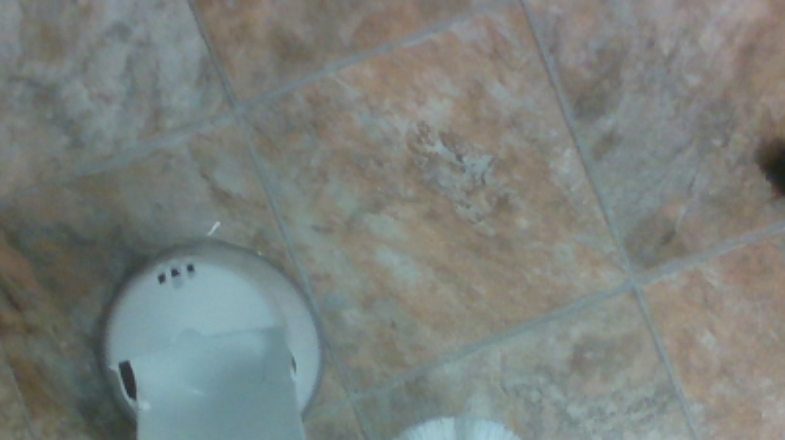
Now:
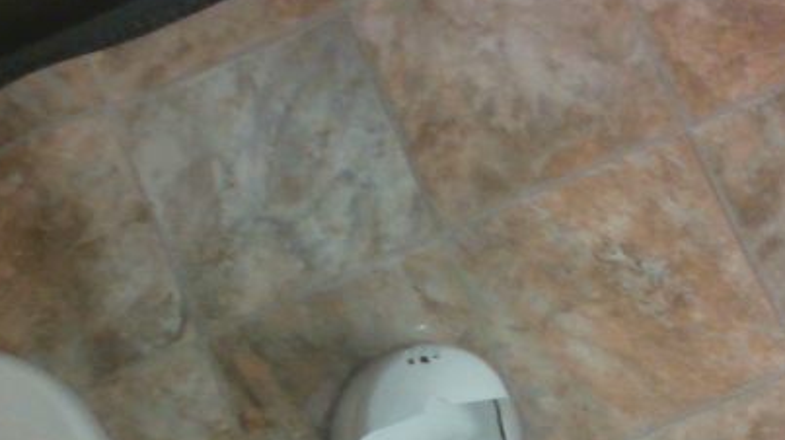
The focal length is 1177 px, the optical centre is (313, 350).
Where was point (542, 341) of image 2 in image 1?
[347, 244]
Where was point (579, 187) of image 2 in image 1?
[398, 63]
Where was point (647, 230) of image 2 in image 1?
[471, 118]
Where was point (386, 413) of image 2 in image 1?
[130, 342]
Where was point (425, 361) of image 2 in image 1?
[178, 279]
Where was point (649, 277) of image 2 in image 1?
[470, 174]
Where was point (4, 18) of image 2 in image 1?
out of view
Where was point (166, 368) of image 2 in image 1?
out of view
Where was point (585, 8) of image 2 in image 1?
out of view
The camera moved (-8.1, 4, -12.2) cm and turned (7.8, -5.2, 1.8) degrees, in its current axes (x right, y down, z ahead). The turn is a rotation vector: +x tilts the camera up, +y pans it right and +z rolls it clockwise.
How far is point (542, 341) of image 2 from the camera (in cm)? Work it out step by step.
In image 1: (347, 244)
Lens distortion: small
Corrected for the turn = (347, 244) rotated by (-7.8, 5.2, -1.8) degrees = (454, 402)
Parallax in x = 454 - 542 = -88 px
Pixels from centre = 454 - 313 = 141 px
Depth = (focal length × move right - pixels from centre × move ahead) / parallax = (1177 × (-8.1) - 141 × (-12.2)) / (-88) = (-9533.7 - (-1720.2)) / (-88) = -7813.5 / (-88) = 88.8 cm
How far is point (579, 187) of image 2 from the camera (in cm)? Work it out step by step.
In image 1: (398, 63)
Lens distortion: small
Corrected for the turn = (398, 63) rotated by (-7.8, 5.2, -1.8) degrees = (497, 222)
Parallax in x = 497 - 579 = -82 px
Pixels from centre = 497 - 313 = 184 px
Depth = (focal length × move right - pixels from centre × move ahead) / parallax = (1177 × (-8.1) - 184 × (-12.2)) / (-82) = (-9533.7 - (-2244.8)) / (-82) = -7288.9 / (-82) = 88.9 cm
